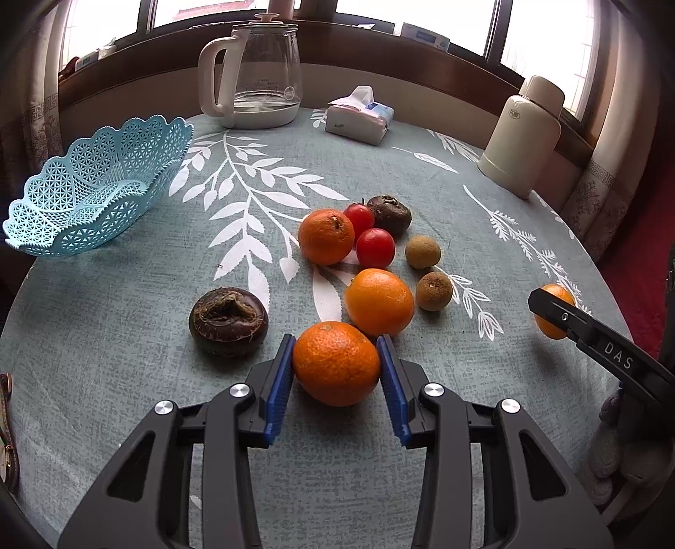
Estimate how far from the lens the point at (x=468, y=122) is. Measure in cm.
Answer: 55 centimeters
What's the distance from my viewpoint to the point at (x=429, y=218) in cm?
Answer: 25 centimeters
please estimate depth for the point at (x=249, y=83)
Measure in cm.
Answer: 31 centimeters
